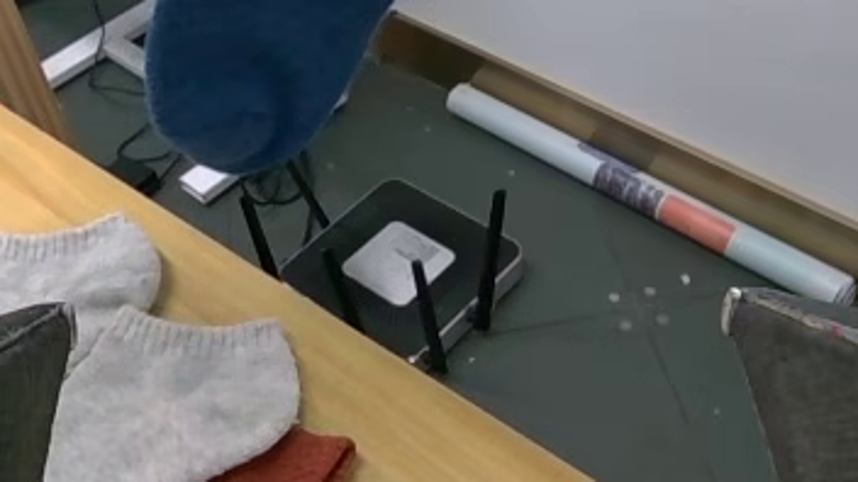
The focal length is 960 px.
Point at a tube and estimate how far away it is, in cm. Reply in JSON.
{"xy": [613, 183], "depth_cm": 122.9}
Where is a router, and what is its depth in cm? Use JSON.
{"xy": [405, 266], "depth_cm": 116.2}
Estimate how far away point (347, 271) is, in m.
1.169
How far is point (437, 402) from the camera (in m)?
0.359
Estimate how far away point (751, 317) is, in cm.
10.1
